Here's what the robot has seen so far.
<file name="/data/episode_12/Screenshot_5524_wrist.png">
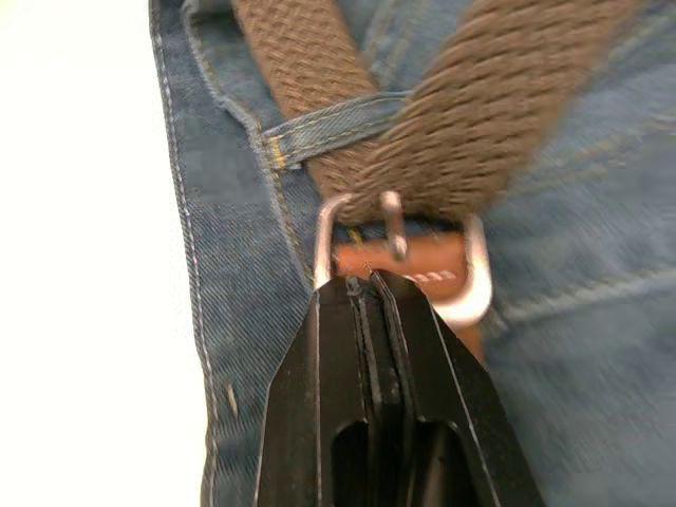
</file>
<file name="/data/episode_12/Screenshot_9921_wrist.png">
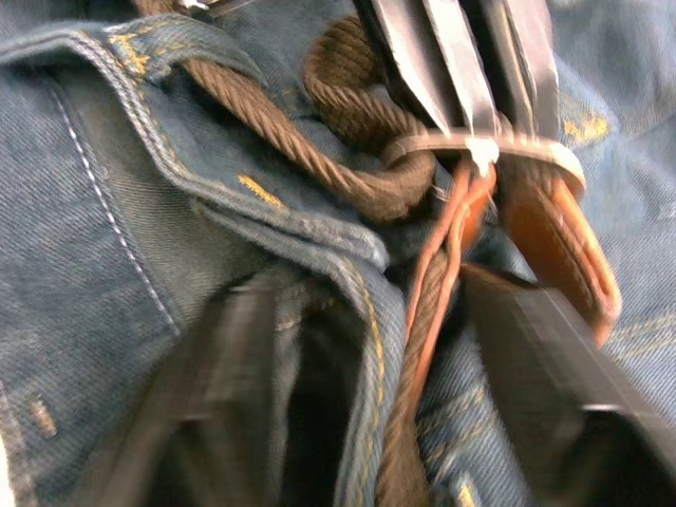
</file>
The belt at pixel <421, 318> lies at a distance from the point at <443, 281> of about 0.4 in.
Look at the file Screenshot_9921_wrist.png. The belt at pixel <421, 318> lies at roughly 3.0 in from the camera.
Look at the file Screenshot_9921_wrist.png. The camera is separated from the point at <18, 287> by 3.6 in.
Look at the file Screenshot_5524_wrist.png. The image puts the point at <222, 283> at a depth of 4.7 in.
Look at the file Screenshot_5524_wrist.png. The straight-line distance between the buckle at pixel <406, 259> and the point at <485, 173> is 1.0 in.
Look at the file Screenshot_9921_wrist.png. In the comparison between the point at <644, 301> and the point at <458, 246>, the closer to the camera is the point at <458, 246>.
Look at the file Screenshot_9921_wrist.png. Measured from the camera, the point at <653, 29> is 7.1 in away.
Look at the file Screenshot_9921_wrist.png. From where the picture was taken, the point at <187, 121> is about 3.9 in away.
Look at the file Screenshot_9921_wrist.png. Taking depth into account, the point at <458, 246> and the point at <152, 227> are 2.9 in apart.
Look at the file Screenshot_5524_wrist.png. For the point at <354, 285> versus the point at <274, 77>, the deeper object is the point at <274, 77>.
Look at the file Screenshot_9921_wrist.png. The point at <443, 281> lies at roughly 3.2 in from the camera.
